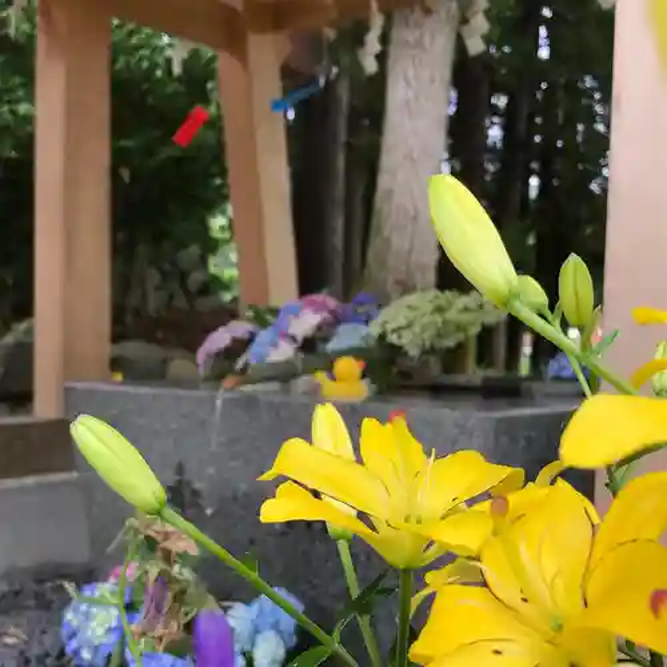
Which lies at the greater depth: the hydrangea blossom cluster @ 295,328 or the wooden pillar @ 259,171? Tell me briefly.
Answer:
The more distant is the wooden pillar.
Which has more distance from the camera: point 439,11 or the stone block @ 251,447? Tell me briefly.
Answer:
Point 439,11, it's more distant.
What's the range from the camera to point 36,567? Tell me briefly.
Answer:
406 cm from the camera.
